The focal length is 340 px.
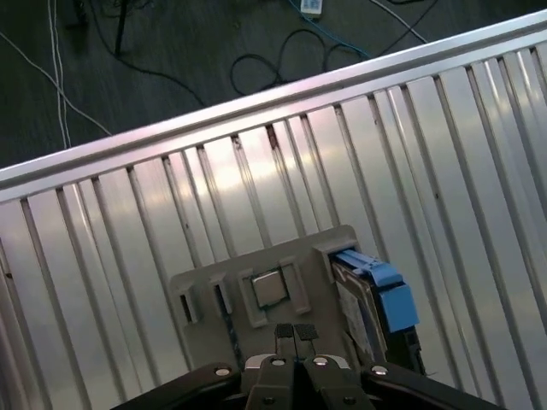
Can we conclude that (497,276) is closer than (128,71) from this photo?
Yes

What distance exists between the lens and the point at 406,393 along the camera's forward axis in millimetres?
101

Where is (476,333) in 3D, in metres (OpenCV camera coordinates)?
(0.234, 0.142, 0.383)

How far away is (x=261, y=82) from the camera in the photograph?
1225 millimetres

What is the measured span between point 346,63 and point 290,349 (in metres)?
1.279

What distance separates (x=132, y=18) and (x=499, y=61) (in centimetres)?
123.1

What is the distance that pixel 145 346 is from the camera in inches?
14.54

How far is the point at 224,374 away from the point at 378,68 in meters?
0.371

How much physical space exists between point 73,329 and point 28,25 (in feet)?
4.329

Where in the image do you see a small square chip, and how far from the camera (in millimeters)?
(269, 289), 356 millimeters

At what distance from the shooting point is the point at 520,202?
385 millimetres

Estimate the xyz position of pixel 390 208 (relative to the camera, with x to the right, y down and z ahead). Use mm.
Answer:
(133, 0, 381)

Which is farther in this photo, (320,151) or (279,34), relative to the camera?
(279,34)

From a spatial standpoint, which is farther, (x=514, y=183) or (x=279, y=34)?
(x=279, y=34)

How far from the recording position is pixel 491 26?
0.384 meters

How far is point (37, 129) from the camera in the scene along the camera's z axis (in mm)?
1200

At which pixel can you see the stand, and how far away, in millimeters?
[214,277], 359 millimeters

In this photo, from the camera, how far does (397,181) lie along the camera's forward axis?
1.260 ft

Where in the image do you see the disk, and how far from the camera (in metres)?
(376, 295), 0.220 metres

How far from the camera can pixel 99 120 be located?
120.4cm
